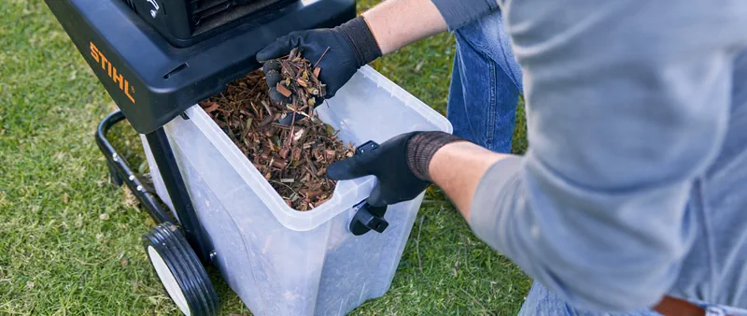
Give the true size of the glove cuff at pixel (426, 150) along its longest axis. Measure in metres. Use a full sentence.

The estimated length of the glove cuff at pixel (426, 150) is 0.08 m.

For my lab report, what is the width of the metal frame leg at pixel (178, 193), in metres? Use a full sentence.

The width of the metal frame leg at pixel (178, 193) is 0.04 m.

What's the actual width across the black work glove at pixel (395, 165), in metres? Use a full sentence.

Measured across, the black work glove at pixel (395, 165) comes to 0.11 m.

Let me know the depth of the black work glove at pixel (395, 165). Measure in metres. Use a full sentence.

The camera's distance to the black work glove at pixel (395, 165) comes out to 1.51 m.

